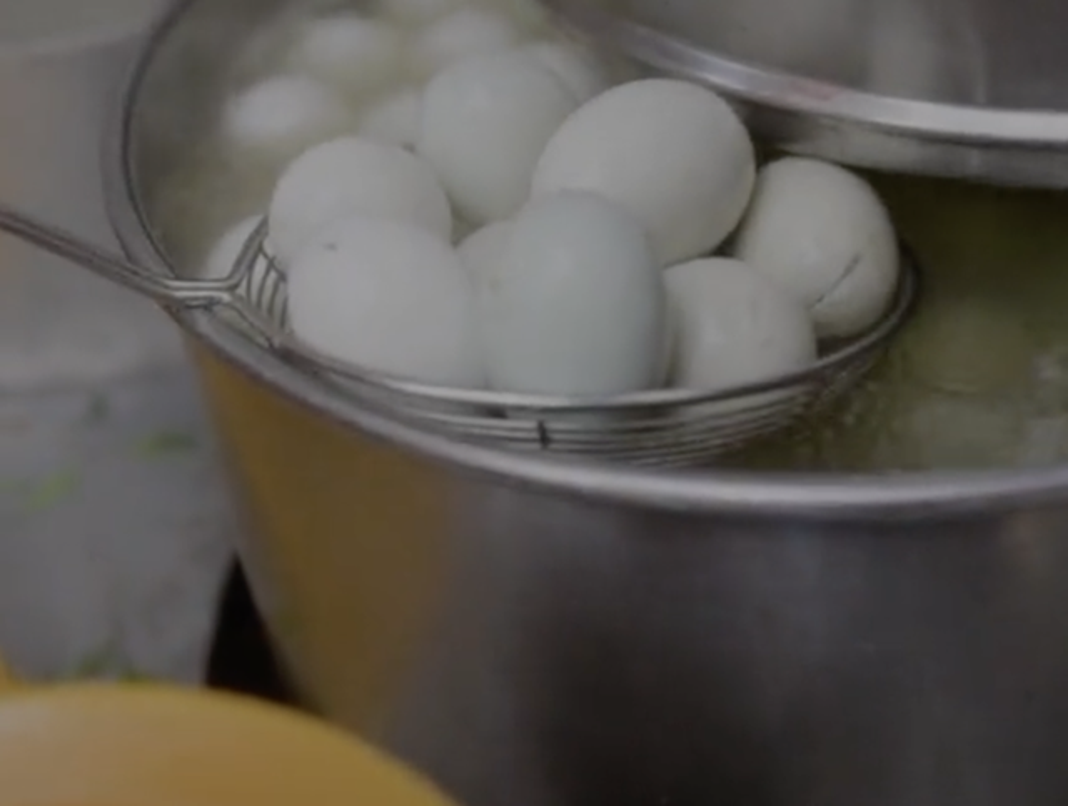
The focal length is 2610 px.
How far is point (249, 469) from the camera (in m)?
0.65
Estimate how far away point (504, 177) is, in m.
0.68
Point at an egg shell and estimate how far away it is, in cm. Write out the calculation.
Position in the image: (658, 162)
Edge pixels: (559, 129), (750, 192)
Size in pixels = √((750 - 559)² + (192 - 129)²) = 201 px
Real size ≈ 5.0 cm
Depth = focal length · real size / size in pixels = 2610 · 5.0 / 201 = 64.9 cm
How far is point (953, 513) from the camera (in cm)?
55.9
